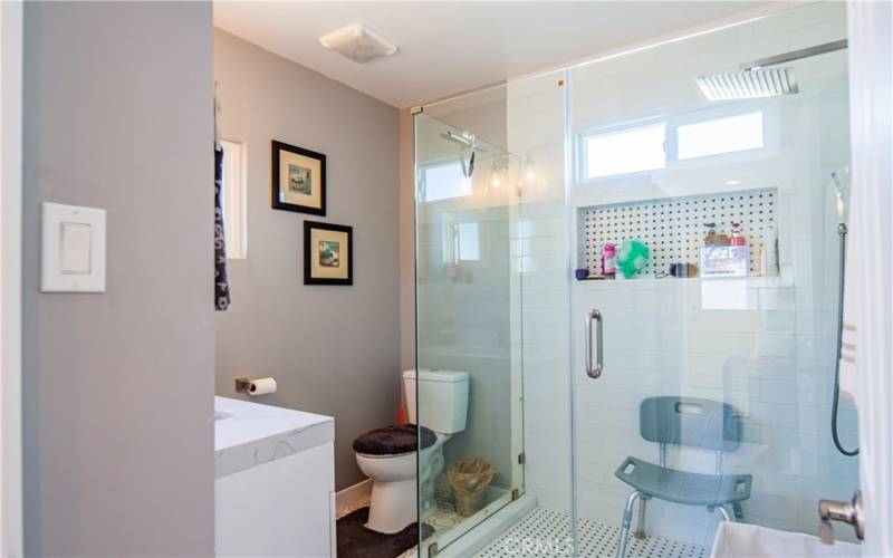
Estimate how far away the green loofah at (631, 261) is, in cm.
236.1
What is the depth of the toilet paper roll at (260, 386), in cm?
234.5
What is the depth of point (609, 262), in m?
2.43
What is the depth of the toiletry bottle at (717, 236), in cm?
218.6
